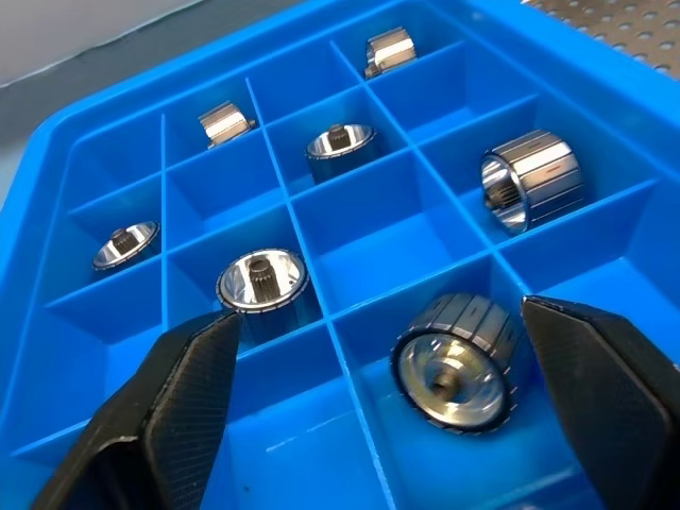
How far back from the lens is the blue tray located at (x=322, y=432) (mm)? Estimated at 141 millimetres.
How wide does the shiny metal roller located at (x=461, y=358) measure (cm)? roughly 3.6 centimetres
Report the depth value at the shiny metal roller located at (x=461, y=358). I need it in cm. 12.0 centimetres or so.
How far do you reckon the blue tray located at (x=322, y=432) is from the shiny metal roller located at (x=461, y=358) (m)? It's about 0.055 metres.
